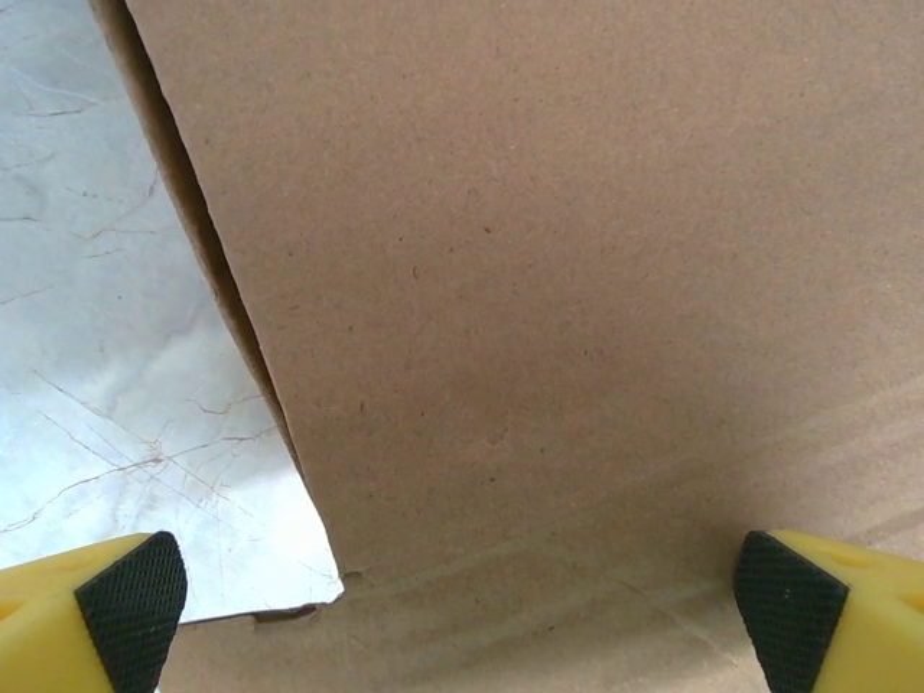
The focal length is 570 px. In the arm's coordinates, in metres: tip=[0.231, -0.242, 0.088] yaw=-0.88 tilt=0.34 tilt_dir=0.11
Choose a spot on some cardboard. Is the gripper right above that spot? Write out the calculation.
Cardboard: pixel (700, 354)
Where the gripper would land: (453, 549)
Offset right in the image ≈ 0.042 m
Offset up in the image ≈ 0.032 m
Image right, in the arm's axes = (cos(yaw), sin(yaw)) = (cos(-0.88), sin(-0.88)) = (0.637, -0.771)
Image up, in the arm's axes = (-sin(yaw), cos(yaw)) = (0.771, 0.637)
Move = offset right · image right + offset up · image up = 0.042 · (0.637, -0.771) + 0.032 · (0.771, 0.637) = (0.051, -0.012) m
New position = tip + move = (0.231, -0.242) + (0.051, -0.012) = (0.282, -0.254) m
Distance to move = √(0.051² + (-0.012)²) = 0.052 m
Lined up (within 0.02 m)? 0.052 ≥ 0.02, so no
